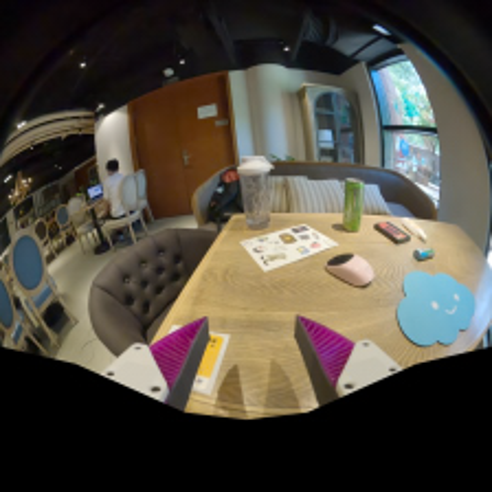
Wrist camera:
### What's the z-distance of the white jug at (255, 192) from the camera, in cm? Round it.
around 52 centimetres

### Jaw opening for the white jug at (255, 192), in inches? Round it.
around 3 inches

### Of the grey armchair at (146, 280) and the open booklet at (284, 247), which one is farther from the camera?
the grey armchair

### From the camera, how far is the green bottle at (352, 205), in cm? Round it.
around 47 centimetres

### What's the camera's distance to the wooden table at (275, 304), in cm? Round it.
around 31 centimetres

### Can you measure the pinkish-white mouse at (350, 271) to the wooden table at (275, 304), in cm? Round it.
around 15 centimetres

